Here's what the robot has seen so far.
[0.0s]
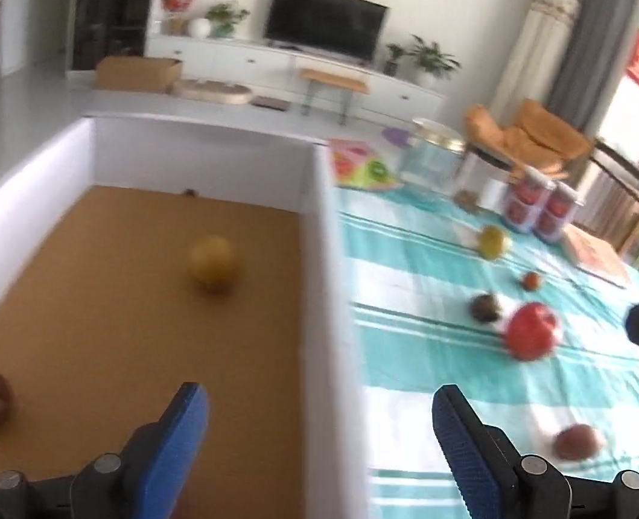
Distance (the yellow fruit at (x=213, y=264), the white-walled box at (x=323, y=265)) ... 4.2 inches
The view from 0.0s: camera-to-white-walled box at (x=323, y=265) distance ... 10.5 inches
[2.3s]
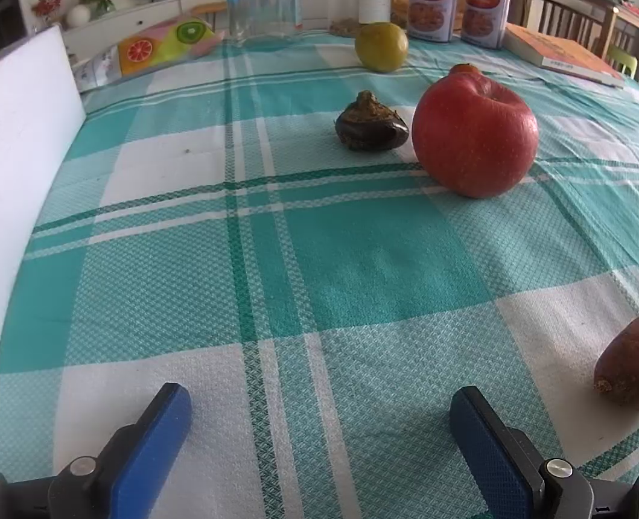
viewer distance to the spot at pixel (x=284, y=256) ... 6.2 inches
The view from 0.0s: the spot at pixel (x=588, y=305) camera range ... 20.5 inches
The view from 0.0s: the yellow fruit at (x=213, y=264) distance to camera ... 12.5 inches
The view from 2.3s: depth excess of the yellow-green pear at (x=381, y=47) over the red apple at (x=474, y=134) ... 5.5 inches
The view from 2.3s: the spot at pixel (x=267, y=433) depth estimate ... 4.2 inches
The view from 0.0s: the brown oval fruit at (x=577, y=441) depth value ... 10.2 inches
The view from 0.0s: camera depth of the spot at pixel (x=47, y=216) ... 12.4 inches
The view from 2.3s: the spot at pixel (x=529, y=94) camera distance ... 12.4 inches
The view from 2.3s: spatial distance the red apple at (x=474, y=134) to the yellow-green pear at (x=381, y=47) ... 7.7 inches
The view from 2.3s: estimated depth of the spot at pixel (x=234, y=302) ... 5.6 inches
